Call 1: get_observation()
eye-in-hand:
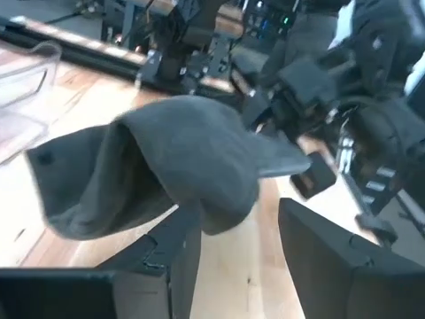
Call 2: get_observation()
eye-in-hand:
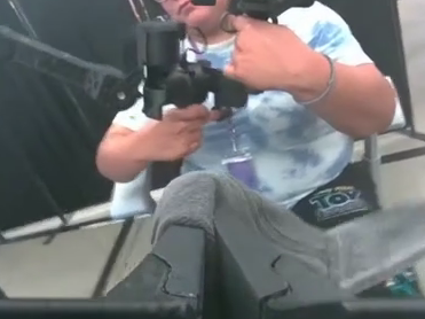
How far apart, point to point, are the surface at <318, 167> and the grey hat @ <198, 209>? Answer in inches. around 28.8 inches
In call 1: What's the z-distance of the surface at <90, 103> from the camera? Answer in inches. around 18.4 inches
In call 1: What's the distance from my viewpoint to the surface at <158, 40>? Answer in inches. around 21.8 inches
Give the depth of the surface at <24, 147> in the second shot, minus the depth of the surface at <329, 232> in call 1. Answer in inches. 79.1 inches
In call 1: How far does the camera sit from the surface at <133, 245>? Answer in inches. around 2.7 inches
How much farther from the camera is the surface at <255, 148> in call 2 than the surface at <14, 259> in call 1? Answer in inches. 21.1 inches
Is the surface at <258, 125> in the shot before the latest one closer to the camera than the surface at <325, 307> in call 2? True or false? false
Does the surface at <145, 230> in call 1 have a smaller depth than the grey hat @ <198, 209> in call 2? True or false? false
